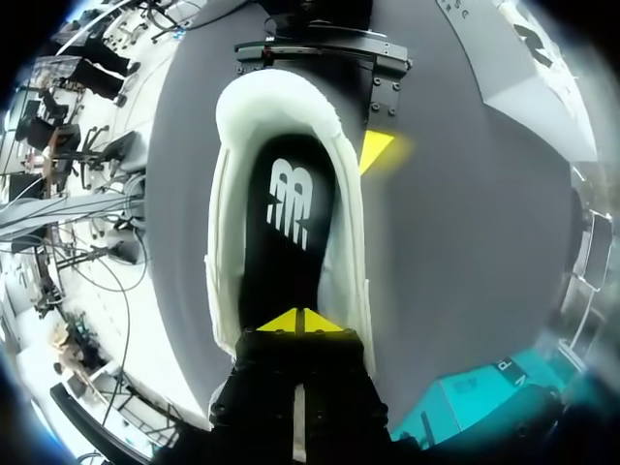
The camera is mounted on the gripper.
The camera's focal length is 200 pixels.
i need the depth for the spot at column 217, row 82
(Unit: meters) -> About 0.162 m.
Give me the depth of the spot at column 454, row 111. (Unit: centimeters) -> About 13.5 cm.
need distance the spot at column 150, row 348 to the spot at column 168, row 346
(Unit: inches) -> About 14.9 in.
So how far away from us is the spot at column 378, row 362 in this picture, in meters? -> About 0.191 m.
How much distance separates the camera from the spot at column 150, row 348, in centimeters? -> About 138.1 cm.
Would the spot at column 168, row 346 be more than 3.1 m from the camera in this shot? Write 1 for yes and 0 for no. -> 0
